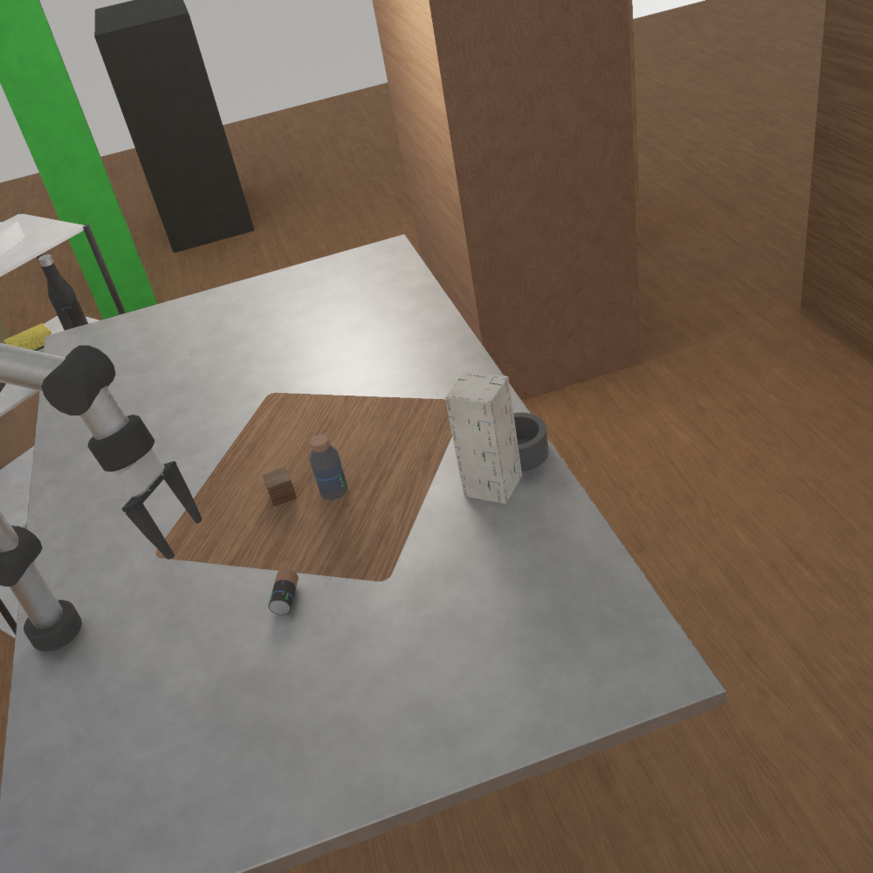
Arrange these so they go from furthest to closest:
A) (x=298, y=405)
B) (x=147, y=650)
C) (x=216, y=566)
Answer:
(x=298, y=405) > (x=216, y=566) > (x=147, y=650)

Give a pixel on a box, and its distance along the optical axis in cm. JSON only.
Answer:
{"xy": [484, 436], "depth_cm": 139.3}

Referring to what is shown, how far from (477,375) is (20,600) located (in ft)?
2.417

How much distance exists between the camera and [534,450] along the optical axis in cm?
150.2

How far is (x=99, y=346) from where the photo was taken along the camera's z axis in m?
2.111

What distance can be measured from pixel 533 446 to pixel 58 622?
767mm

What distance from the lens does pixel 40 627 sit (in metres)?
1.360

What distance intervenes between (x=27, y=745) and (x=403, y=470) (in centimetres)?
69.1

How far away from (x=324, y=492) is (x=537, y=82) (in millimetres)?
1303

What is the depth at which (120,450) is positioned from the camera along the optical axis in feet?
3.589

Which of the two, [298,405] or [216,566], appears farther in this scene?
[298,405]

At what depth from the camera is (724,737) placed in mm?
1824

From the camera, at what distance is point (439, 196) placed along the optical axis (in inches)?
103.31

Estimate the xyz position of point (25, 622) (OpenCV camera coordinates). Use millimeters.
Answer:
(-609, 275, 1379)

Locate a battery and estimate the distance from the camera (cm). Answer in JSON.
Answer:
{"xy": [283, 592], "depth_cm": 134.5}

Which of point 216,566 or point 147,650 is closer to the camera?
point 147,650

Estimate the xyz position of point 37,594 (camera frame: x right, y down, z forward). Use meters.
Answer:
(-0.569, 0.225, 1.328)

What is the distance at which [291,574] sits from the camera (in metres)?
1.375

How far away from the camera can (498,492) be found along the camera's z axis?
1.457m
